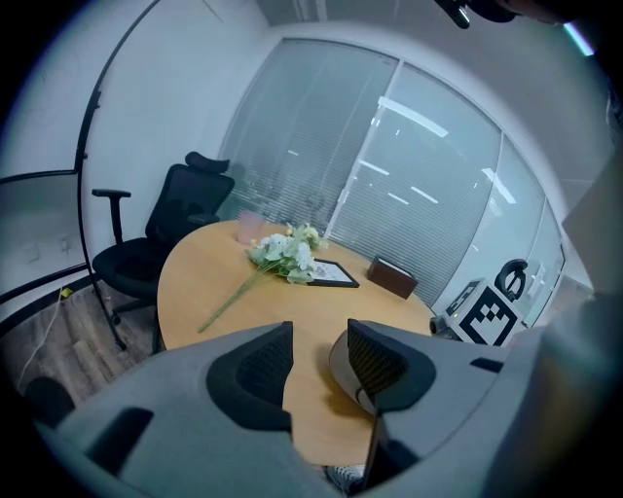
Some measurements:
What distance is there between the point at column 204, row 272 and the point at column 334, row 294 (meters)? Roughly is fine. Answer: That's roughly 0.32 m.
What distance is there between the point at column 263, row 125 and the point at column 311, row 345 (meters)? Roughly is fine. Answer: That's roughly 1.33 m.
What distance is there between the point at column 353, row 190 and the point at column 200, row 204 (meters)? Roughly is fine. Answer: That's roughly 1.01 m.
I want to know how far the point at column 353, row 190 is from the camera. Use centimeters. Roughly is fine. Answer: 91 cm.
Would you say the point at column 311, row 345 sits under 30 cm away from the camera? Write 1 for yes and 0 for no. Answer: 1
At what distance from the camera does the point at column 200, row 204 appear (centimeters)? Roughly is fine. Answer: Somewhere near 78 cm.
